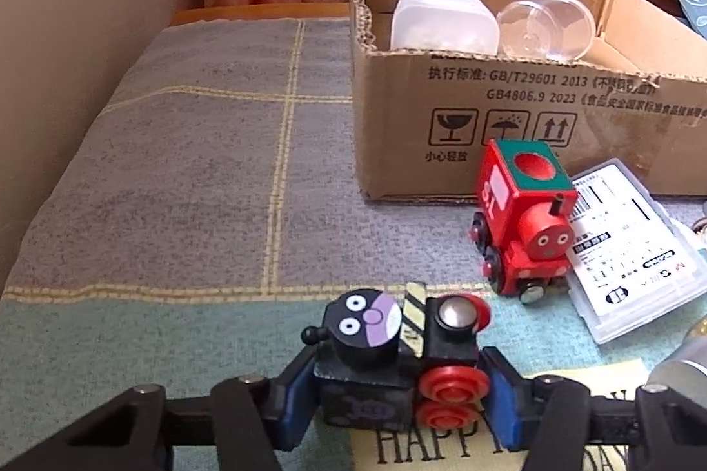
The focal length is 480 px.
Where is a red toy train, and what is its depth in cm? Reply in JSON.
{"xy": [520, 232], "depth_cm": 17.6}
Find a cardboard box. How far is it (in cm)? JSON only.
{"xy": [657, 99], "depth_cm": 20.0}
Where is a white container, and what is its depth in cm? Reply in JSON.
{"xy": [431, 20], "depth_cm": 26.2}
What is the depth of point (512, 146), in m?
0.191
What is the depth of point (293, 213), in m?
0.219
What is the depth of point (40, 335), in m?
0.154
